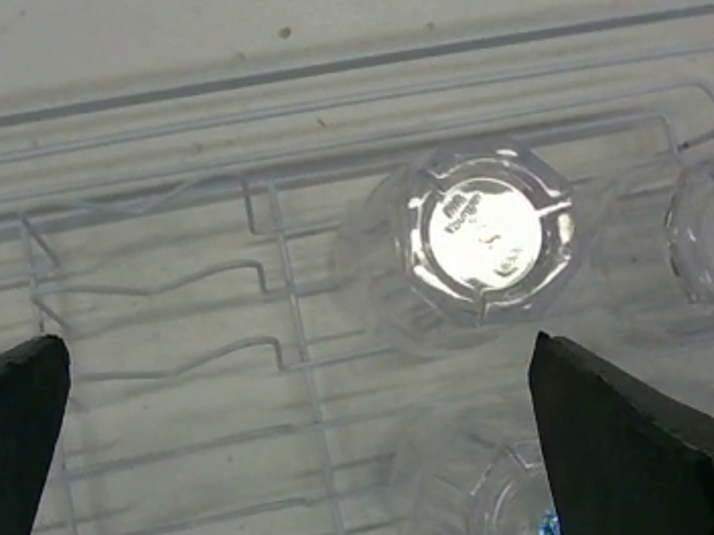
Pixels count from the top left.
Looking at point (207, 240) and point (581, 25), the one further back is point (207, 240).
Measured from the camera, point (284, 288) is 0.366 m away.
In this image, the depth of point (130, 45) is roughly 0.370 m.
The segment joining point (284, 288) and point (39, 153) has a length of 0.129 m.
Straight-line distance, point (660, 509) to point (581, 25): 0.214 m.
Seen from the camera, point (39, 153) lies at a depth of 0.358 m.
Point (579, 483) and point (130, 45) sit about 0.314 m from each other.
